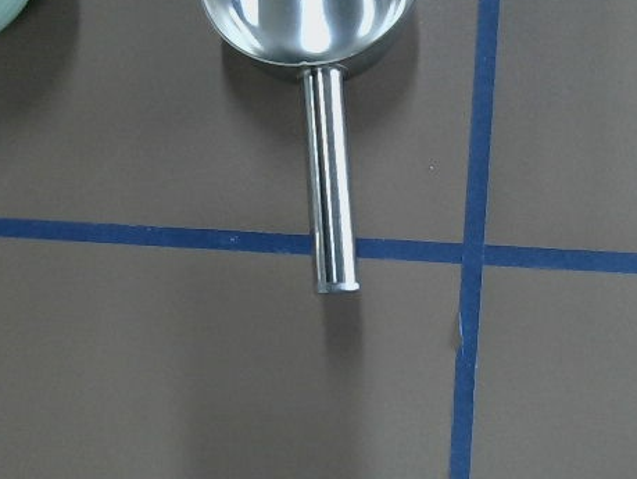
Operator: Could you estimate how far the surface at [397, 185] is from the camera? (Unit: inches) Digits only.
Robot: 12.2
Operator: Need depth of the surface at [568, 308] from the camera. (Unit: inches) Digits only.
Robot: 11.7
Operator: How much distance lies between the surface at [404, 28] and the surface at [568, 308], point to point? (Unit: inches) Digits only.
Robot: 6.2
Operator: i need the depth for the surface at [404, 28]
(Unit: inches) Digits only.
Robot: 12.2
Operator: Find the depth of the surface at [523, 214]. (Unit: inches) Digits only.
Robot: 11.9
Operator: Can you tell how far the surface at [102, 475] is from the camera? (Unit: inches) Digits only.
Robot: 13.1
